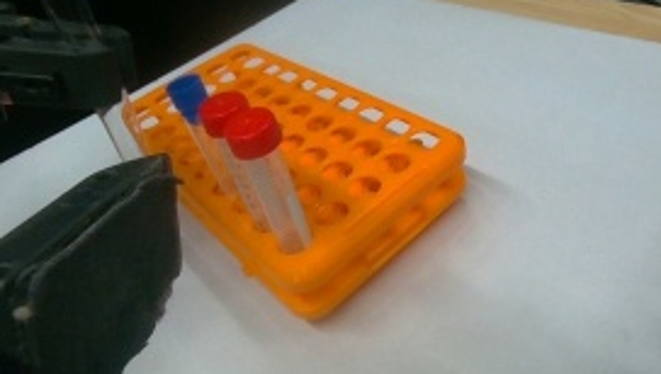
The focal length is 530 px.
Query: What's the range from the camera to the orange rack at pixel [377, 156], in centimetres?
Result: Around 28.7 cm
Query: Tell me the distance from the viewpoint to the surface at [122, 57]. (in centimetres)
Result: Around 20.9 cm
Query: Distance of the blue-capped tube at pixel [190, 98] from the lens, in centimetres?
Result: Around 23.5 cm
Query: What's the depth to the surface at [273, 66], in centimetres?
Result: Around 40.5 cm
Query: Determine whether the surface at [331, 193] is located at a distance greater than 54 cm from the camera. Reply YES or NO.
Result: NO
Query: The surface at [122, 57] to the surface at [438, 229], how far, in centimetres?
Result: Around 18.6 cm
